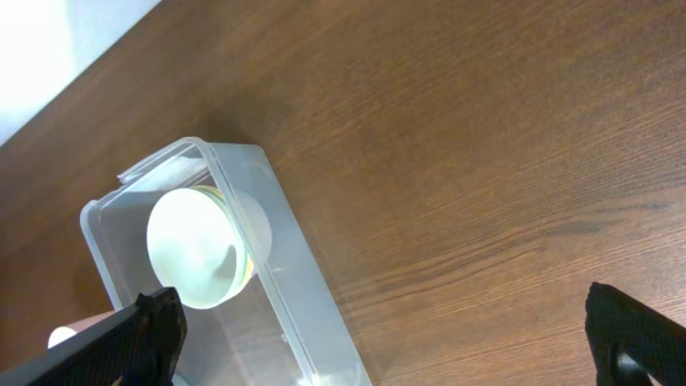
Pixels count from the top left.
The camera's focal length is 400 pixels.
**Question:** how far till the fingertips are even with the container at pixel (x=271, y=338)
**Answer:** Around 10.2in to go.

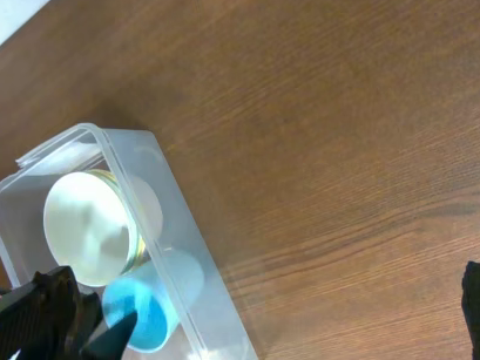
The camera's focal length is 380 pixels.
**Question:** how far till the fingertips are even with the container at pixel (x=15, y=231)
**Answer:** Around 10.4in to go.

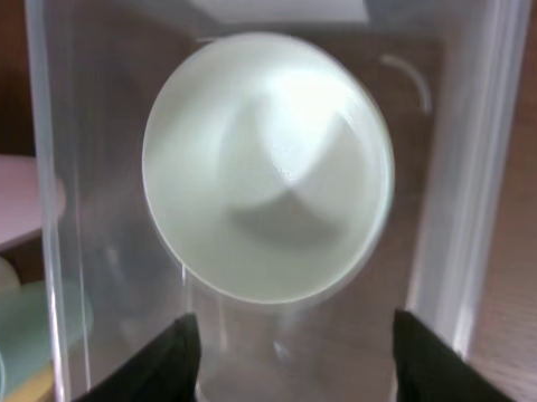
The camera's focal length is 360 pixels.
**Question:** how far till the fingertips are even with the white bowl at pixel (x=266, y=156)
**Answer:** Around 4.6in to go.

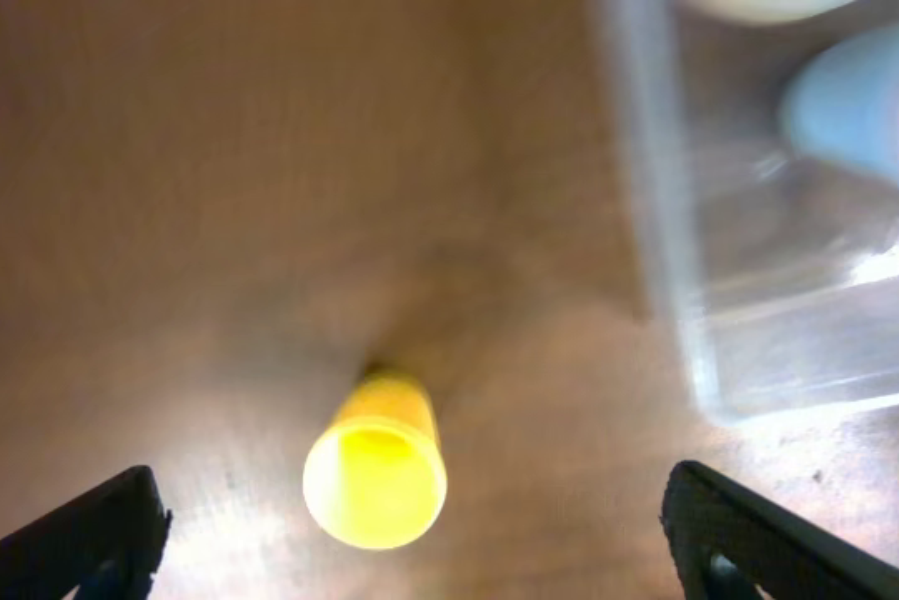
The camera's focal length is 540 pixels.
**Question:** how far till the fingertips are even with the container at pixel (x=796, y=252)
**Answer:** Around 9.0in to go.

